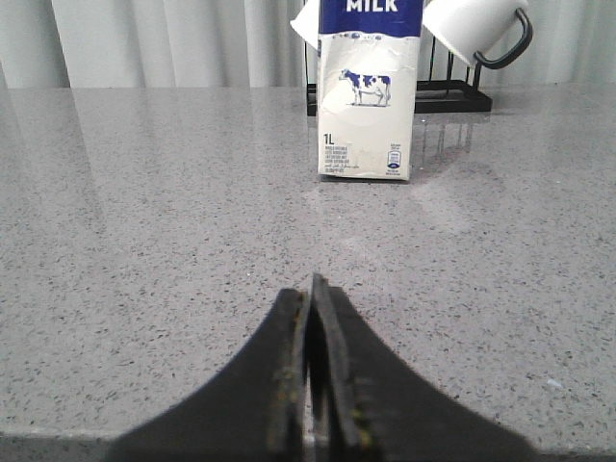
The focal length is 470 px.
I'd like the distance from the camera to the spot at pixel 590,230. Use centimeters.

31 cm

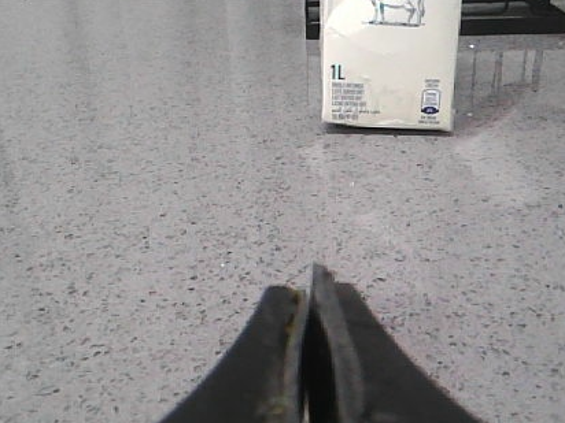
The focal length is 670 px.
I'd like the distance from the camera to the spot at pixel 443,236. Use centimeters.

28 cm

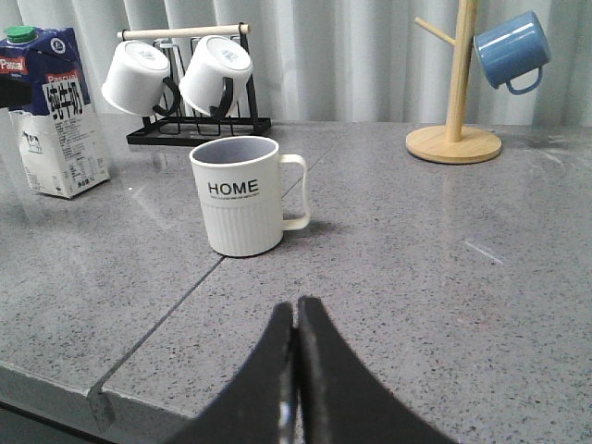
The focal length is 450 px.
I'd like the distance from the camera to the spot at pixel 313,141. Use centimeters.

73 cm

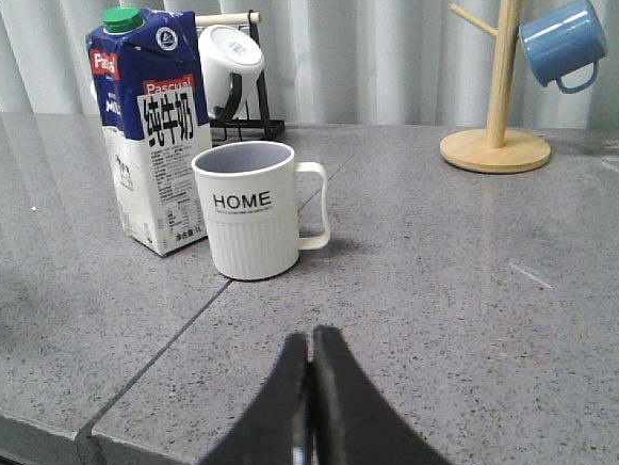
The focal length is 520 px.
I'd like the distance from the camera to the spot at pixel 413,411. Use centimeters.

30 cm

